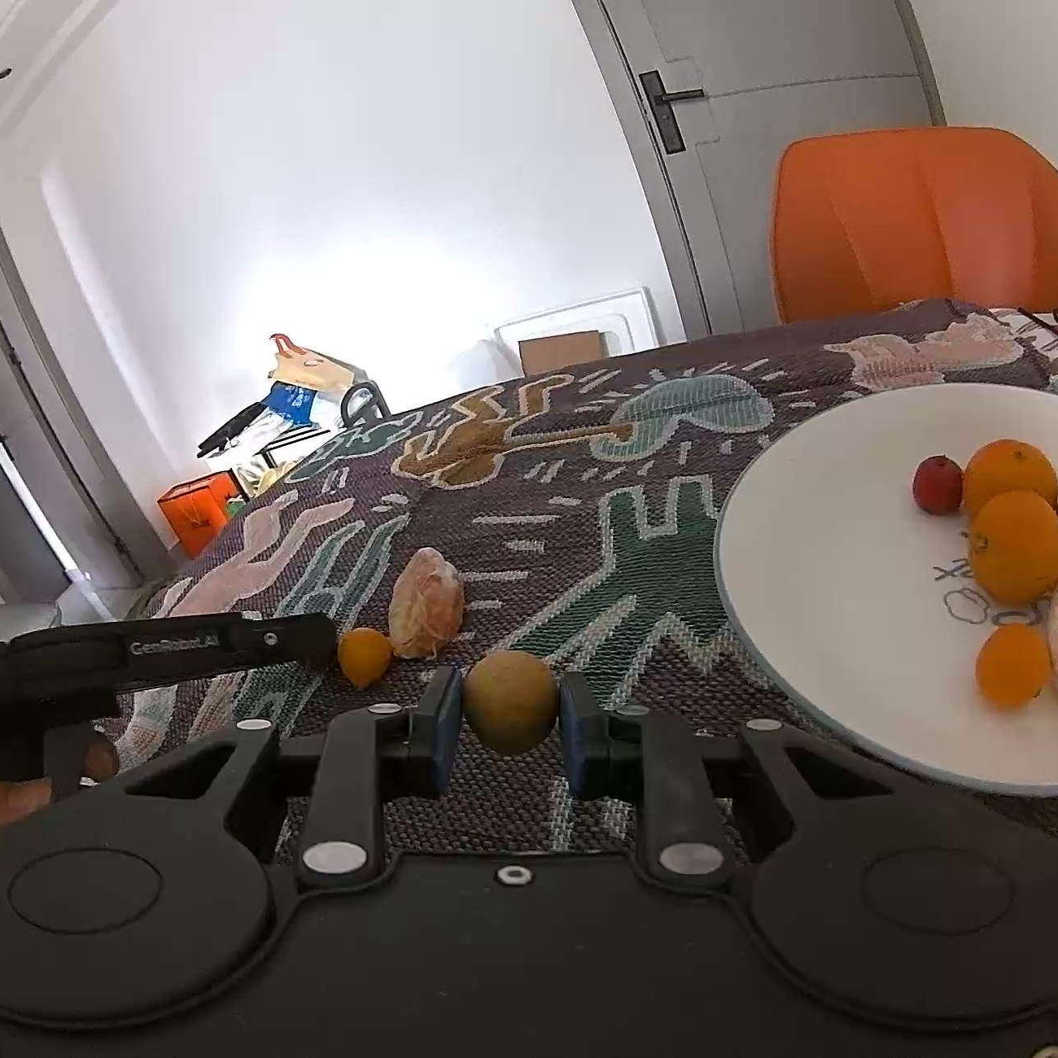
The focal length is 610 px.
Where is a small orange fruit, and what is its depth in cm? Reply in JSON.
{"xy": [366, 656], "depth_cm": 25.3}
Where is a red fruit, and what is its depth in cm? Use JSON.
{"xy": [938, 485], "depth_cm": 20.1}
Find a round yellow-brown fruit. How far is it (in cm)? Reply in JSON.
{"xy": [509, 713], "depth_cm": 11.7}
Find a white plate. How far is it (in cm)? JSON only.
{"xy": [767, 530], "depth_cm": 20.3}
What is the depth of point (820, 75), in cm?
104.9
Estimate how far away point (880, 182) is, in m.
0.529
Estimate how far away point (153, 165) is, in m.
1.618
